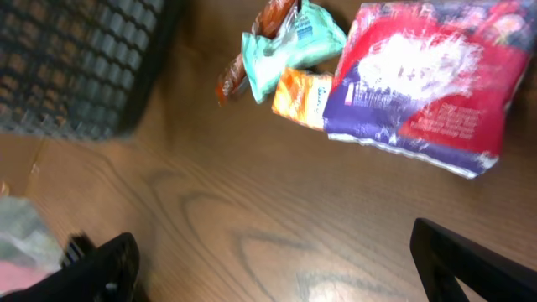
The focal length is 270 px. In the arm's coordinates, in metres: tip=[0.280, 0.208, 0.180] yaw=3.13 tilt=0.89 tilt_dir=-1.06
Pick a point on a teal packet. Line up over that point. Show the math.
Teal packet: pixel (310, 40)
Going straight down, the gripper lands at: (375, 243)
Gap right in the image ≈ -0.033 m
Gap up in the image ≈ 0.205 m
Image right, in the arm's axes = (cos(yaw), sin(yaw)) = (cos(3.13), sin(3.13)) = (-1.000, 0.012)
Image up, in the arm's axes = (-sin(yaw), cos(yaw)) = (-0.012, -1.000)
Move = gap right × image right + gap up × image up = -0.033 × (-1.000, 0.012) + 0.205 × (-0.012, -1.000) = (0.031, -0.205) m
New position = tip + move = (0.280, 0.208) + (0.031, -0.205) = (0.311, 0.003) m
Distance to move = √(0.031² + (-0.205)²) = 0.207 m
Lined up to begin with (within 0.02 m)? 0.207 ≥ 0.02, so no
